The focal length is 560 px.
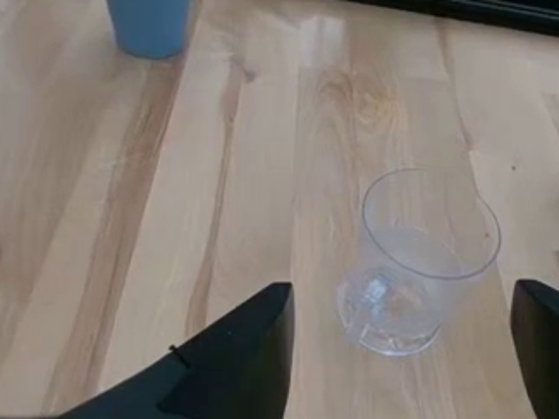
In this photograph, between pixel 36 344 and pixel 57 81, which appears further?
pixel 57 81

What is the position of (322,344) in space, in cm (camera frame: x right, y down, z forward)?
(2.5, 7.6, 31.3)

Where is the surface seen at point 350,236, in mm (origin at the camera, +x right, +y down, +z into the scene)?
(48, 18, 366)

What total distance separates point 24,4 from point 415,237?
39.5 cm

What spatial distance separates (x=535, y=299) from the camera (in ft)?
0.29

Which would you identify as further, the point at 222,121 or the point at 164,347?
the point at 222,121

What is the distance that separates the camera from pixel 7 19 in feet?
1.57

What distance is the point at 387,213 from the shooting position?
29.4 centimetres

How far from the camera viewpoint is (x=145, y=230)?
1.156 ft

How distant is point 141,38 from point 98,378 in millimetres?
273

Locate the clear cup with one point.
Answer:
[418, 261]

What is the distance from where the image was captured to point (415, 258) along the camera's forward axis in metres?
0.30

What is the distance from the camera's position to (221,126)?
0.42 m

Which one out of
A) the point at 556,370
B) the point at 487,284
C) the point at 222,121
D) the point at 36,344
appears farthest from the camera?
the point at 222,121

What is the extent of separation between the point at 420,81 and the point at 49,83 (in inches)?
11.95

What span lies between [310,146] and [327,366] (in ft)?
0.58

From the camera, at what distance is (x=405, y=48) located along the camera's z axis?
20.59 inches

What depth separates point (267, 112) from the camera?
439 mm
